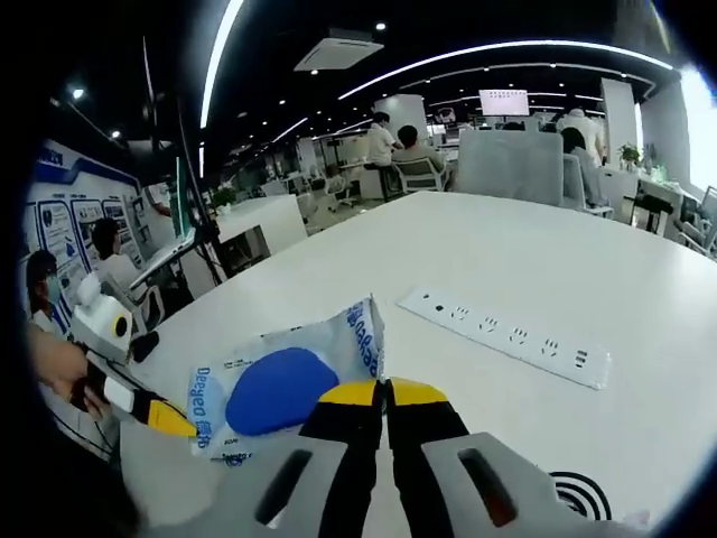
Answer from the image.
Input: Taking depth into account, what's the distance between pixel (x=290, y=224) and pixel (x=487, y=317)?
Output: Pixel (x=290, y=224) and pixel (x=487, y=317) are 206.4 centimetres apart.
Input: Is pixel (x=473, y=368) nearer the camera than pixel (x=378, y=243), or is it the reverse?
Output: Measured from the camera, the closer of pixel (x=473, y=368) and pixel (x=378, y=243) is pixel (x=473, y=368).
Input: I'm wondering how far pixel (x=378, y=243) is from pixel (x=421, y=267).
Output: As the crow flies, pixel (x=421, y=267) to pixel (x=378, y=243) is 16.5 centimetres.
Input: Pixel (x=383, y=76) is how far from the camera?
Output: The scene depth at pixel (x=383, y=76) is 378.2 centimetres.
